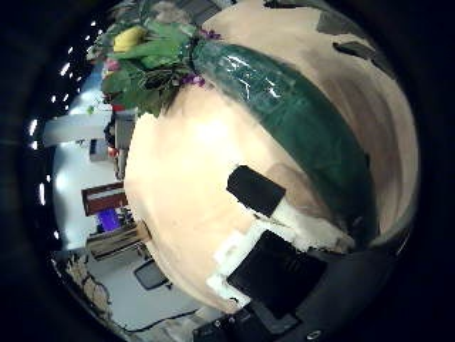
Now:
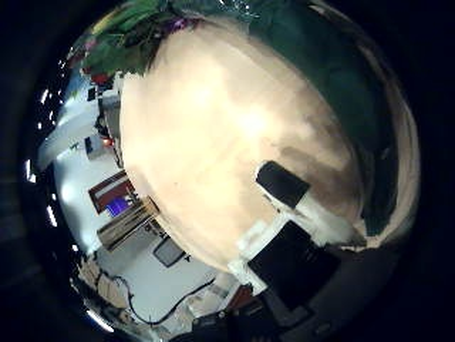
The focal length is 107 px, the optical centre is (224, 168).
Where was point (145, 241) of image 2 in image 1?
[128, 259]
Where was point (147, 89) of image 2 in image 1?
[160, 133]
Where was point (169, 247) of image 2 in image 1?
[152, 271]
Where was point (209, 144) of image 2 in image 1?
[209, 204]
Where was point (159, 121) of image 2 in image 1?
[168, 168]
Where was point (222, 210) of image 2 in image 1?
[213, 254]
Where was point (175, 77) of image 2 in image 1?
[187, 138]
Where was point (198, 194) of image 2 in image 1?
[193, 237]
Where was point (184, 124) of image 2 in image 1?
[190, 181]
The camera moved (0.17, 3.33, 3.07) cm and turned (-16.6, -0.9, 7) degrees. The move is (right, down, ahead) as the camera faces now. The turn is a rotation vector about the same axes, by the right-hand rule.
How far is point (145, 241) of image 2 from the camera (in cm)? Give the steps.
In image 1: (128, 259)
Lens distortion: too large to triangulate
Depth by eye ≈ 169.2 cm
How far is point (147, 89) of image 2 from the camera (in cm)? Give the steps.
In image 1: (160, 133)
Lens distortion: too large to triangulate
Depth by eye ≈ 13.1 cm
